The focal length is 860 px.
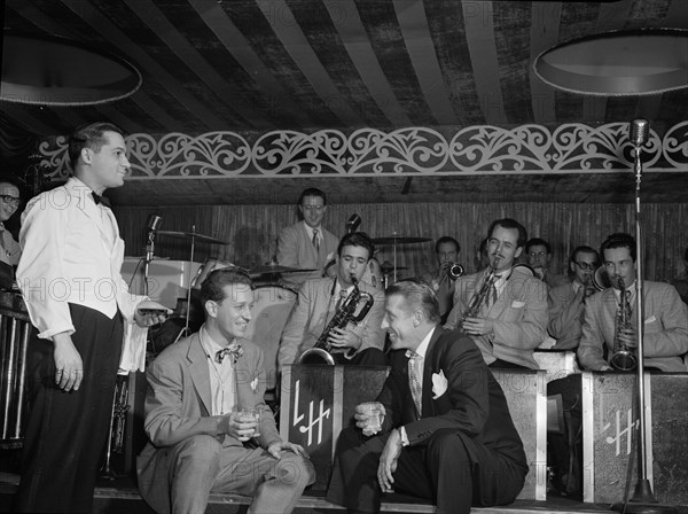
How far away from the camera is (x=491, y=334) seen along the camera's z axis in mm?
5109

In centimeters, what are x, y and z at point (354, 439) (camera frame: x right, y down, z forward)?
(5, 86, 405)

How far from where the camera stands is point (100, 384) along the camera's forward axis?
330 cm

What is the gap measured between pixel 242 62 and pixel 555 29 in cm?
222

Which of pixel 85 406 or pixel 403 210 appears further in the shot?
pixel 403 210

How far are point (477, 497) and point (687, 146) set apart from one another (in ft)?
15.3

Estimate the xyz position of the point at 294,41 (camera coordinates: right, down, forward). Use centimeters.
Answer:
(-34, -145, 584)

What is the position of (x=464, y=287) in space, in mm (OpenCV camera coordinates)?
(781, 196, 5578)

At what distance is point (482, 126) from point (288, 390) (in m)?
3.91

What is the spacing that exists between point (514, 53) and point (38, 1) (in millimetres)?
3101

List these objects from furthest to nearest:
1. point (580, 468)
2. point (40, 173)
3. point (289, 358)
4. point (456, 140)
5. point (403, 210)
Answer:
point (403, 210)
point (456, 140)
point (40, 173)
point (289, 358)
point (580, 468)

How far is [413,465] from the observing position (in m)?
3.69

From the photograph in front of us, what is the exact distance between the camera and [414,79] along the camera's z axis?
6512mm

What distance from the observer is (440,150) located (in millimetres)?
7617

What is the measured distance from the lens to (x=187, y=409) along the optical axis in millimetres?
3695

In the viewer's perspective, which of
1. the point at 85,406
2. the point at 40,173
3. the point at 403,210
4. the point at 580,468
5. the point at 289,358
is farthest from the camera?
the point at 403,210

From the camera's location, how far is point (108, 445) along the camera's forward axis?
4.46 m

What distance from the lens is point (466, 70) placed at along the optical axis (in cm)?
627

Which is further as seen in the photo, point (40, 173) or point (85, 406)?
point (40, 173)

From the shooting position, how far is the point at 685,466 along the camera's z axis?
4094 mm

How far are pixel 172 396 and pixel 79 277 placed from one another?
2.40 ft

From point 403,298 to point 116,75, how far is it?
394 cm

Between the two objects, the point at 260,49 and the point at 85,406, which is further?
the point at 260,49
